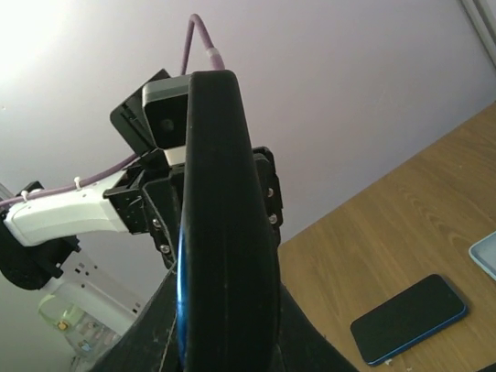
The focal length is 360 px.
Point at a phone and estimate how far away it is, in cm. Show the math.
Pixel: (430, 305)
Opposite edges: (358, 346), (454, 291)
Size in pixels = sqrt((454 - 358)^2 + (346 - 291)^2) = 111 px
True size: about 14.5 cm
Distance from the camera = focal length * true size / size in pixels = 360 * 14.5 / 111 = 47.0 cm
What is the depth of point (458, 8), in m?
0.686
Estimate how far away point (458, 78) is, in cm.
73.1
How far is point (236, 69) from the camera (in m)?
0.726
